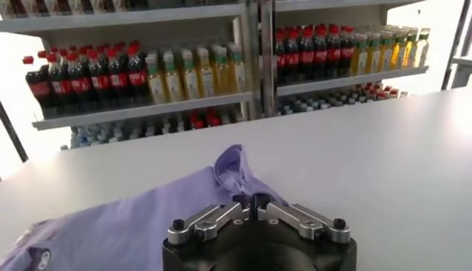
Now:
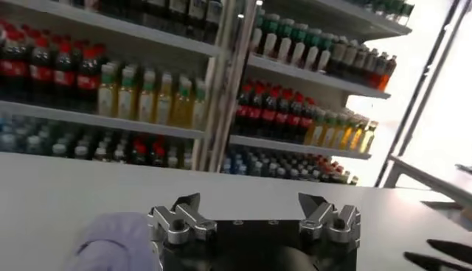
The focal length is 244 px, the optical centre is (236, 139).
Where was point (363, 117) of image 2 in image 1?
[411, 28]
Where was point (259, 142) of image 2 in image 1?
[304, 87]
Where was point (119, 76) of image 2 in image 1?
[161, 63]
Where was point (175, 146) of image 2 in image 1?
[226, 114]
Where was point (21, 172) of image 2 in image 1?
[134, 154]
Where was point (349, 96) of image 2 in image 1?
[389, 11]
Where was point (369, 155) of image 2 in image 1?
[426, 67]
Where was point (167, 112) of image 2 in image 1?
[212, 83]
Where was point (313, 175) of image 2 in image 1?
hidden
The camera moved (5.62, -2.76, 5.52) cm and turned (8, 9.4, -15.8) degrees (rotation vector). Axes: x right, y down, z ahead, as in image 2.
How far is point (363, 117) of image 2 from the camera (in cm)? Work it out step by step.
Same point in image 1: (411, 28)
Lens distortion: small
Corrected for the turn = (411, 28) rotated by (-8, -9.4, 15.8) degrees = (367, 114)
Shift in x = 367 − 363 = 4 px, too small to triangulate
Estimated depth ≈ 141.5 cm
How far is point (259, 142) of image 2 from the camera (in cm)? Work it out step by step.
Same point in image 1: (304, 87)
Lens distortion: small
Corrected for the turn = (304, 87) rotated by (-8, -9.4, 15.8) degrees = (268, 137)
Shift in x = 268 − 259 = 9 px, too small to triangulate
Estimated depth ≈ 115.2 cm
